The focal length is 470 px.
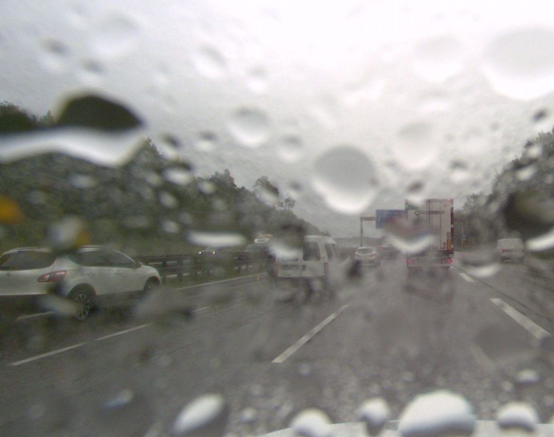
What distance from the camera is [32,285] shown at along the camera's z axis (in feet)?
35.4

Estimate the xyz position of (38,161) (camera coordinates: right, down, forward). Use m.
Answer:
(-29.10, -7.19, 74.64)

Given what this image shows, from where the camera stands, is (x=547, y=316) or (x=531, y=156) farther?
(x=531, y=156)

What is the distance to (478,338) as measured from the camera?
6.93m

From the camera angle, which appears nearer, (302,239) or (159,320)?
(159,320)

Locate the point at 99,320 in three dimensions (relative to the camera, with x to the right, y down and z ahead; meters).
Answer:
(-3.57, 2.24, 11.81)

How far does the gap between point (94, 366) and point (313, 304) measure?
5.75 metres

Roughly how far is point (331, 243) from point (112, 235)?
204 feet

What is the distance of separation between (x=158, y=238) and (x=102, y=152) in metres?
16.2

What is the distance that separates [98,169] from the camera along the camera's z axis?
83.8 metres

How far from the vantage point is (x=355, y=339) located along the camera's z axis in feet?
24.7

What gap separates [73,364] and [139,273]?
3.01m

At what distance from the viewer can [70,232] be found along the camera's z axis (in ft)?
214

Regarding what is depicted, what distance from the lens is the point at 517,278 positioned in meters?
32.7

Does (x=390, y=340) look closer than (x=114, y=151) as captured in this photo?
Yes

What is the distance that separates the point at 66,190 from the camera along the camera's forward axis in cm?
7900

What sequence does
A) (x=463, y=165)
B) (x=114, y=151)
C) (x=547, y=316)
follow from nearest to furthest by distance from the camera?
(x=547, y=316), (x=463, y=165), (x=114, y=151)

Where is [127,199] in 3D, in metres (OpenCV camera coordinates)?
(-21.96, -2.86, 86.85)

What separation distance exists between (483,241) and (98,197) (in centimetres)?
6877

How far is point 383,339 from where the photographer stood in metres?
7.45

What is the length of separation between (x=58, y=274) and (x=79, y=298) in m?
0.69

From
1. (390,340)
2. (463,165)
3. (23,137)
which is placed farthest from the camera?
(23,137)

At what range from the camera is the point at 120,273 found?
12811 millimetres
